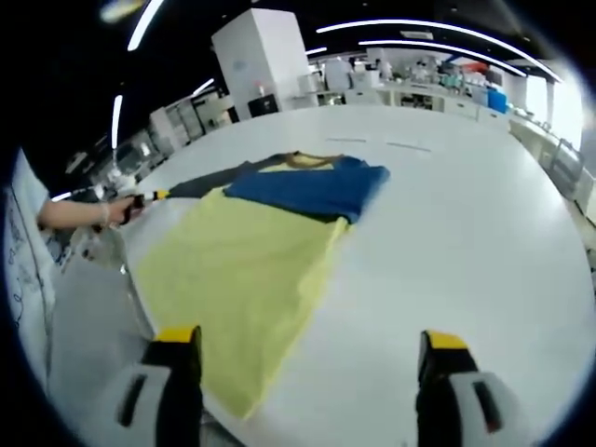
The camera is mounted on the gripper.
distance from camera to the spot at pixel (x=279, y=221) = 27.9 centimeters.
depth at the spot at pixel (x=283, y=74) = 207.9 centimeters.
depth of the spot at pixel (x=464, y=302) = 14.0 centimeters.
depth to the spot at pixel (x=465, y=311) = 13.4 centimeters.
